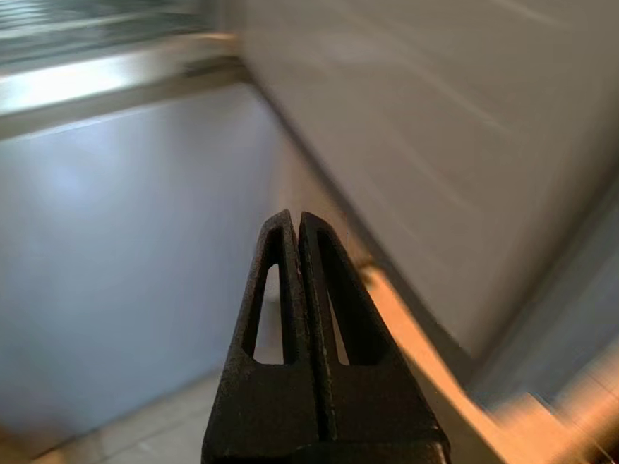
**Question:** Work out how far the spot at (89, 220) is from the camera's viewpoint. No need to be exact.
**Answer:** About 0.65 meters.

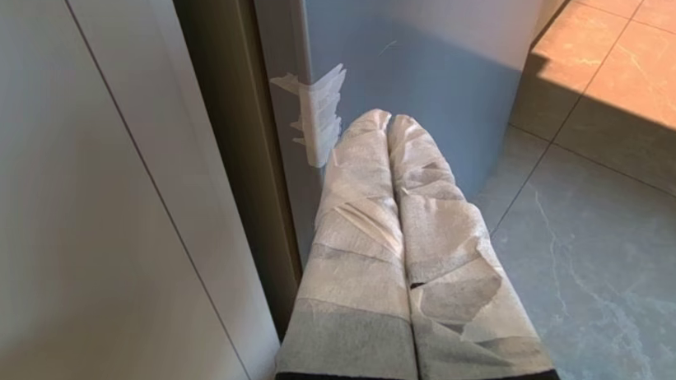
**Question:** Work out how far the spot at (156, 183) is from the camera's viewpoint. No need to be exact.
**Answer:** About 0.43 meters.

